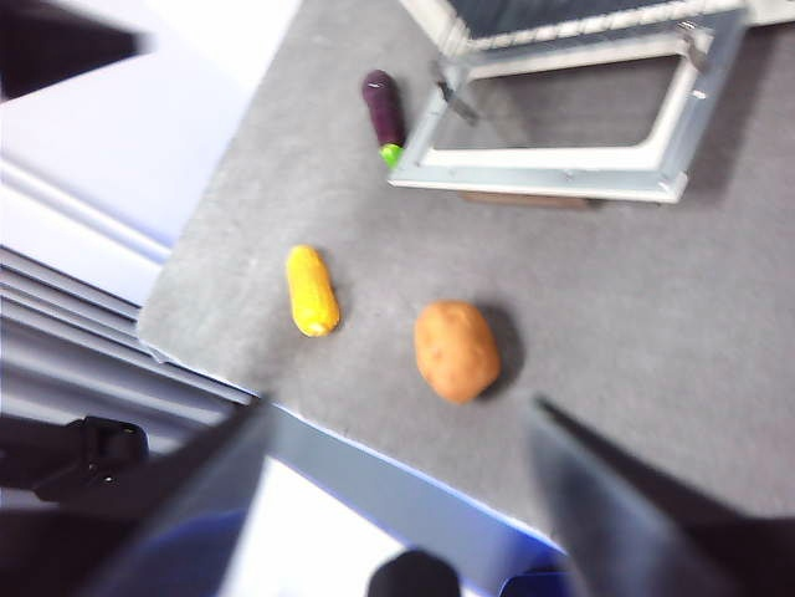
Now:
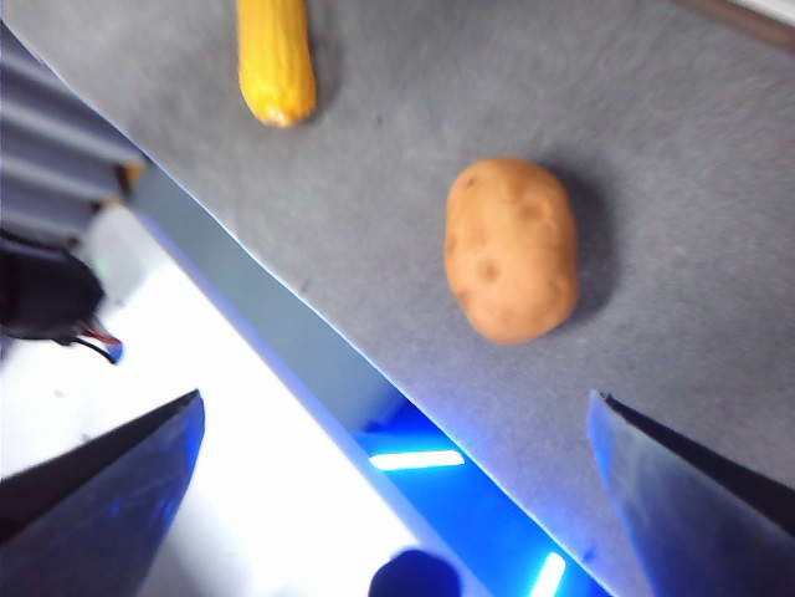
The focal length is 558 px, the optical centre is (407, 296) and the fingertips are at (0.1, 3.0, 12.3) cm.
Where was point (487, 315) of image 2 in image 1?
[443, 379]
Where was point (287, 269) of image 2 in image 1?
[334, 422]
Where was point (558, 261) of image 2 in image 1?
[474, 339]
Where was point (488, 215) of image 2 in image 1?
[432, 326]
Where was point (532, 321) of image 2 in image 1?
[468, 376]
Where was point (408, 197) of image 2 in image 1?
[400, 351]
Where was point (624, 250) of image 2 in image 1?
[522, 335]
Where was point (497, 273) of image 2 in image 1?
[442, 353]
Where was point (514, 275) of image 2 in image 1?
[450, 351]
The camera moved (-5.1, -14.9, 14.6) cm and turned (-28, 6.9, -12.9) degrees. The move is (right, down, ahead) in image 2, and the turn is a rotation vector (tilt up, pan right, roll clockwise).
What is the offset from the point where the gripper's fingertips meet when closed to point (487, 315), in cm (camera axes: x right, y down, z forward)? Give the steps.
Match in image 1: (443, 379)
Lens distortion: small
Corrected for the turn = (443, 379) rotated by (28, -6.9, 12.9) degrees = (387, 99)
Disparity in y = 99 - 315 = -216 px
Pixels from centre = 99 - 296 = -197 px
Depth = (focal length × move down - pixels from centre × move ahead) / disparity = (558 × (-14.9) - (-197) × 14.6) / (-216) = (-8314.2 - (-2876.2)) / (-216) = -5438 / (-216) = 25.2 cm
Right of the camera = (x - centre x) × depth / focal length = (487 - 407) × 25.2 / 558 = 3.6 cm
Down from the camera = (y - centre y) × depth / focal length = (315 - 296) × 25.2 / 558 = 0.9 cm
From the fingertips = (right, down, depth) - fingertips = (3.6, 0.9, 25.2) - (0.1, 3.0, 12.3) = (3.5, -2.1, 12.9) cm
Between the fingers? no
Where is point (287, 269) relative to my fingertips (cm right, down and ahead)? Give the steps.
Match in image 1: (334, 422)
Lens distortion: small
Corrected for the turn = (334, 422) rotated by (28, -6.9, 12.9) degrees = (266, 116)
Disparity in y = 116 - 269 = -153 px
Pixels from centre = 116 - 296 = -180 px
Depth = (focal length × move down - pixels from centre × move ahead) / disparity = (558 × (-14.9) - (-180) × 14.6) / (-153) = (-8314.2 - (-2628)) / (-153) = -5686.2 / (-153) = 37.2 cm
Right of the camera = (x - centre x) × depth / focal length = (287 - 407) × 37.2 / 558 = -8.0 cm
Down from the camera = (y - centre y) × depth / focal length = (269 - 296) × 37.2 / 558 = -1.8 cm
From the fingertips = (right, down, depth) - fingertips = (-8.0, -1.8, 37.2) - (0.1, 3.0, 12.3) = (-8.1, -4.8, 24.9) cm
Between the fingers? no
